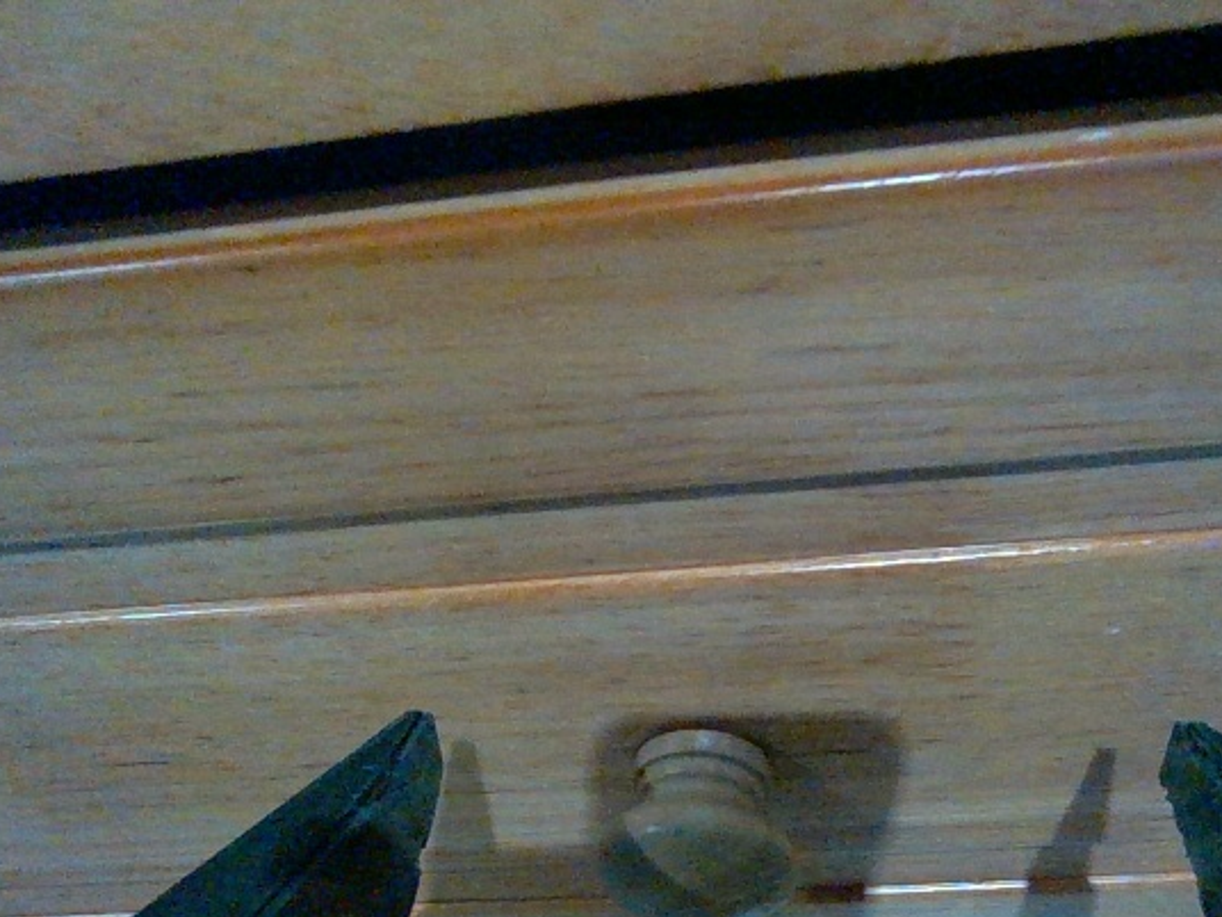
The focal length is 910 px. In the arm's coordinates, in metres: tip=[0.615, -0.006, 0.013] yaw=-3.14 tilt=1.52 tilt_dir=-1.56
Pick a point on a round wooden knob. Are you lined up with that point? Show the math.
Round wooden knob: pixel (698, 826)
Going straight down, the gripper lands at: (796, 751)
Offset right in the picture ≈ -0.012 m
Offset up in the picture ≈ -0.002 m
Picture right, in the arm's axes = (cos(yaw), sin(yaw)) = (cos(-3.14), sin(-3.14)) = (-1.000, -0.002)
Picture up, in the arm's axes = (-sin(yaw), cos(yaw)) = (0.002, -1.000)
Move = offset right * picture right + offset up * picture up = -0.012 * (-1.000, -0.002) + (-0.002) * (0.002, -1.000) = (0.012, 0.002) m
New position = tip + move = (0.615, -0.006) + (0.012, 0.002) = (0.627, -0.004) m
Length of the move = sqrt(0.012^2 + 0.002^2) = 0.012 m
Lined up (within 0.02 m)? 0.012 < 0.02, so yes
